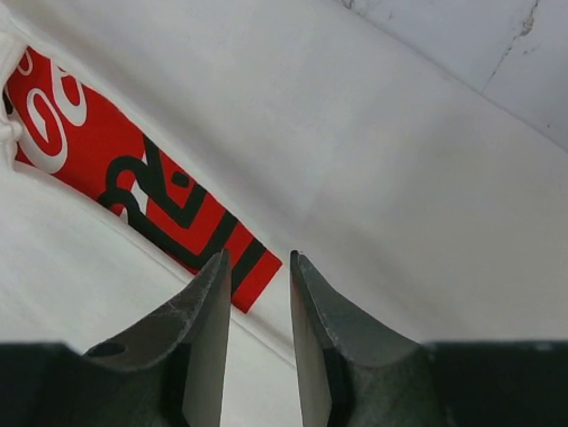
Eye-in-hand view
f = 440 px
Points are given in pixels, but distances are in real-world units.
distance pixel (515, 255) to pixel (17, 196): 243 mm
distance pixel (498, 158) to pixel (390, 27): 68 mm
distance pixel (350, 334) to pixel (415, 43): 135 mm
